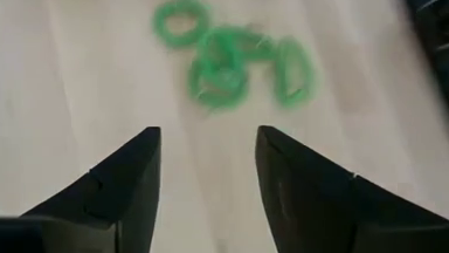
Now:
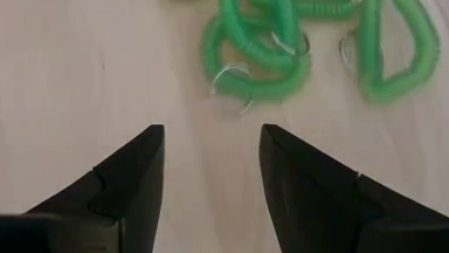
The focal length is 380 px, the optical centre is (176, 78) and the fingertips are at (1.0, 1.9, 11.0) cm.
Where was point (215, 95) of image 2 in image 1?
[197, 104]
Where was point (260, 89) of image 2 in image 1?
[222, 101]
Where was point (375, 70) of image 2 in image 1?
[284, 90]
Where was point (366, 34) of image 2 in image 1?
[279, 70]
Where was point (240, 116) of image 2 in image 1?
[211, 116]
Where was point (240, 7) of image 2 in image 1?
[210, 55]
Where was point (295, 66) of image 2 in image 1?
[241, 87]
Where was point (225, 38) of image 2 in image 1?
[202, 71]
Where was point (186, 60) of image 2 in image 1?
[179, 83]
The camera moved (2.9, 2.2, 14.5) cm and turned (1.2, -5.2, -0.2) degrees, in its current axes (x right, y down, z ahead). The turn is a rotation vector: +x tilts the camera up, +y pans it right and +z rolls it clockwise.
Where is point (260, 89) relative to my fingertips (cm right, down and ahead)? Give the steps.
Match in image 1: (222, 101)
Lens distortion: small
Without the rotation = (222, 101) rotated by (-1.2, 5.2, 0.2) degrees = (257, 110)
Shift in y = 110 − 89 = 21 px
Pixels from centre = 110 − 78 = 32 px
Depth = (focal length × move down − pixels from centre × move ahead) ÷ shift = (380 × 2.2 − 32 × 14.5) ÷ 21 = (836 − 464) ÷ 21 = 372 ÷ 21 = 17.7 cm
Right of the camera = (x − centre x) × depth ÷ focal length = (260 − 176) × 17.7 ÷ 380 = 3.9 cm
Down from the camera = (y − centre y) × depth ÷ focal length = (89 − 78) × 17.7 ÷ 380 = 0.5 cm
Offset = (right, down, depth) − fingertips = (3.9, 0.5, 17.7) − (1.0, 1.9, 11.0) = (2.9, -1.4, 6.7) cm
Would the fingertips close on that exact spot? no
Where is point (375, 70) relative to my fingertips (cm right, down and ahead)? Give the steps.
Match in image 1: (284, 90)
Lens distortion: small
Without the rotation = (284, 90) rotated by (-1.2, 5.2, 0.2) degrees = (322, 99)
Shift in x = 322 − 375 = -53 px
Pixels from centre = 322 − 176 = 146 px
Depth = (focal length × move right − pixels from centre × move ahead) ÷ shift = (380 × 2.9 − 146 × 14.5) ÷ (-53) = (1102 − 2117) ÷ (-53) = -1015 ÷ (-53) = 19.2 cm
Right of the camera = (x − centre x) × depth ÷ focal length = (375 − 176) × 19.2 ÷ 380 = 10.1 cm
Down from the camera = (y − centre y) × depth ÷ focal length = (70 − 78) × 19.2 ÷ 380 = -0.4 cm
Offset = (right, down, depth) − fingertips = (10.1, -0.4, 19.2) − (1.0, 1.9, 11.0) = (9.1, -2.3, 8.2) cm
Would the fingertips close on that exact spot? no
